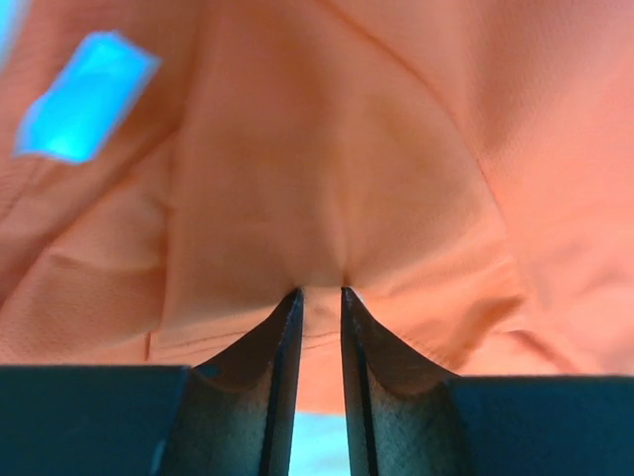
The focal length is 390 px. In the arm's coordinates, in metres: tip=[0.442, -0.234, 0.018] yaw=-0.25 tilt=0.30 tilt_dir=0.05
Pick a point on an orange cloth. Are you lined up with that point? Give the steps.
Orange cloth: at (426, 154)
Where the gripper would land: (320, 294)
Error right in the picture ≈ 0.036 m
Error up in the picture ≈ 0.054 m
Picture right, in the arm's axes = (cos(yaw), sin(yaw)) = (cos(-0.25), sin(-0.25)) = (0.969, -0.247)
Picture up, in the arm's axes = (-sin(yaw), cos(yaw)) = (0.247, 0.969)
Move = error right · picture right + error up · picture up = 0.036 · (0.969, -0.247) + 0.054 · (0.247, 0.969) = (0.048, 0.043) m
New position = tip + move = (0.442, -0.234) + (0.048, 0.043) = (0.490, -0.191) m
Length of the move = √(0.048² + 0.043²) = 0.064 m
Lined up (within 0.02 m)? 0.064 ≥ 0.02, so no
